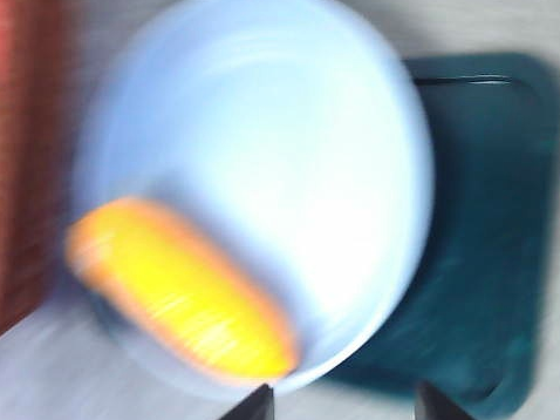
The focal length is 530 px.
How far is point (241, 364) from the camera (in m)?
0.247
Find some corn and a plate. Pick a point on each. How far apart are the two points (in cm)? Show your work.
Corn: pixel (183, 292), depth ~ 25.1 cm
Plate: pixel (277, 147), depth ~ 27.7 cm
Offset in the image plane ~ 8.6 cm
Depth offset = 27.7 - 25.1 = 2.6 cm
Total distance = sqrt(offset in the image plane**2 + depth offset**2) = sqrt(8.6**2 + 2.6**2) = 9.0 cm
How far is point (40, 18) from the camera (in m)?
0.317
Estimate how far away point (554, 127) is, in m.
0.224
